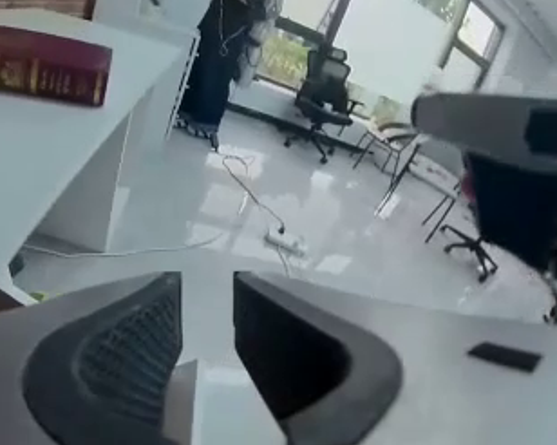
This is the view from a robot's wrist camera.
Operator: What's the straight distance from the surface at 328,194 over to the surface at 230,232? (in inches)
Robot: 40.8
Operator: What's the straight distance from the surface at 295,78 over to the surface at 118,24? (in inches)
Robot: 89.7
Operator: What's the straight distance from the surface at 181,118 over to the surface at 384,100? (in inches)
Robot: 105.3
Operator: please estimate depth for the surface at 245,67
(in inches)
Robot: 64.9
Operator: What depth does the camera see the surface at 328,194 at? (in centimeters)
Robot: 213.7
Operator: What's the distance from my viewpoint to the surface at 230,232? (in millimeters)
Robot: 1341
